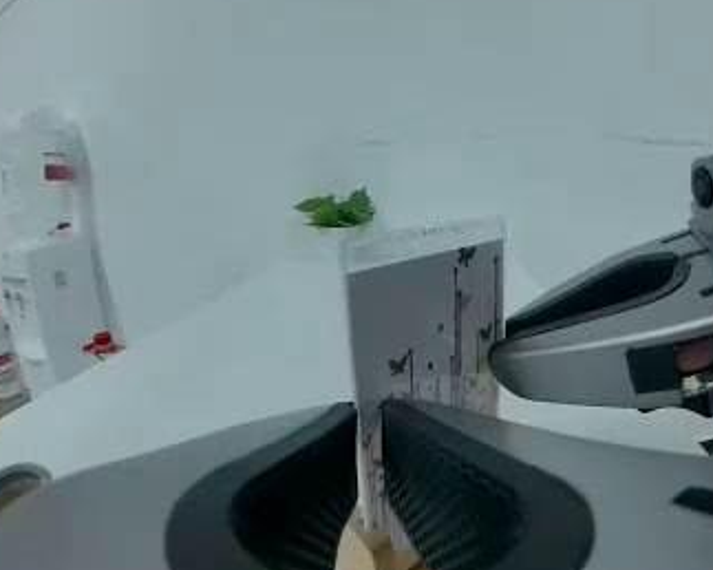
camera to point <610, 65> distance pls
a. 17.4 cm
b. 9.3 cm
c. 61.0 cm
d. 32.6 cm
c.
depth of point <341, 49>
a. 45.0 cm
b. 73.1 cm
b.
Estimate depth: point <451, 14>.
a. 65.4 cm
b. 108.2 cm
a.
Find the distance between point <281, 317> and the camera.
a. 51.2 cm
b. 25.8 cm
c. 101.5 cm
a.
